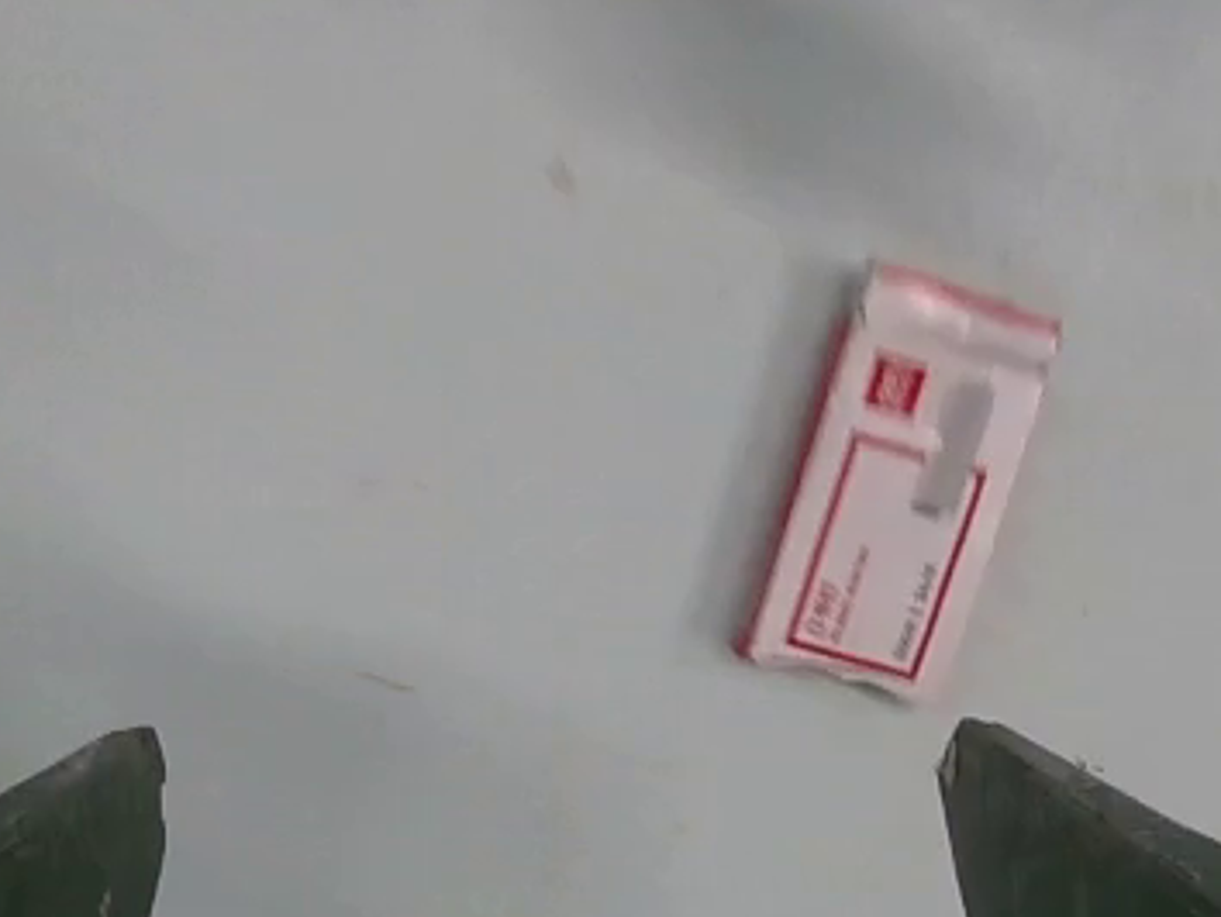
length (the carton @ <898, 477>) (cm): 7.7
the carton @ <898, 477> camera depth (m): 0.257
